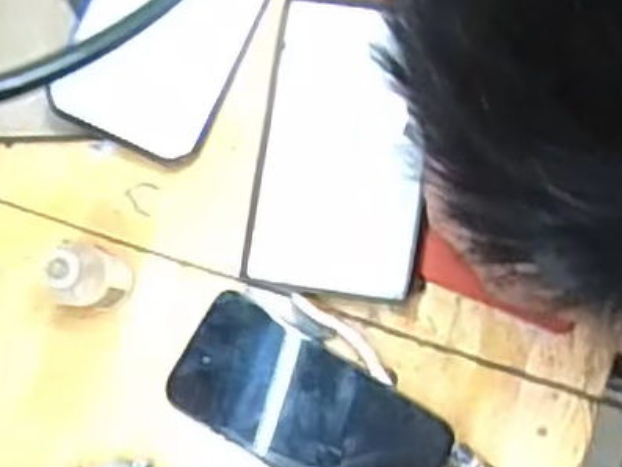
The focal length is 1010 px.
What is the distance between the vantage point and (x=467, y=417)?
1.900ft

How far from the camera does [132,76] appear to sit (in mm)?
587

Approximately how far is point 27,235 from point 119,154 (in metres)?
0.076

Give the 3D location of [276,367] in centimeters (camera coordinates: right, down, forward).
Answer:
(-2.0, 7.7, 57.6)

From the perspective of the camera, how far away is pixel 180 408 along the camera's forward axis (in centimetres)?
58.5

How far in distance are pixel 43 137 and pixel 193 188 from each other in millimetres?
97

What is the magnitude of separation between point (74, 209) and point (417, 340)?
0.220 metres

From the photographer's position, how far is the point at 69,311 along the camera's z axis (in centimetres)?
60.2

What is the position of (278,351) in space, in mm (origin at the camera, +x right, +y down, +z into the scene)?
(-19, 68, 575)

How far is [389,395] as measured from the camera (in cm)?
56.6

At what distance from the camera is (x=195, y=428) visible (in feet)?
1.921

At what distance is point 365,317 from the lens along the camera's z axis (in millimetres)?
588

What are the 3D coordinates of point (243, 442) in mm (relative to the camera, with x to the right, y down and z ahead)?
(-39, 121, 582)

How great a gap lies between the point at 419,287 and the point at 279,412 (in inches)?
4.26

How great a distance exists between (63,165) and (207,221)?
9.6cm

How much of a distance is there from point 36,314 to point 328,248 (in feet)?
0.600

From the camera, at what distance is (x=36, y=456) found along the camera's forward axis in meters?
0.606

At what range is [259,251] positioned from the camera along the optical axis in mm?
594
